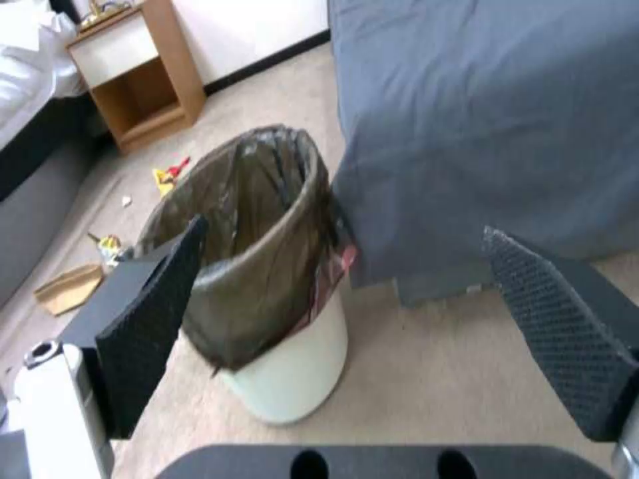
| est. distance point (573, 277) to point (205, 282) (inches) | 11.5 |
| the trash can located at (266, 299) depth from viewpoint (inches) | 13.9 |
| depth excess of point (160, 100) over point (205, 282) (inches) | 54.2 |
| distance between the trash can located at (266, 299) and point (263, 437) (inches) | 8.9 |
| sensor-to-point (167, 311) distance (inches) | 3.6 |
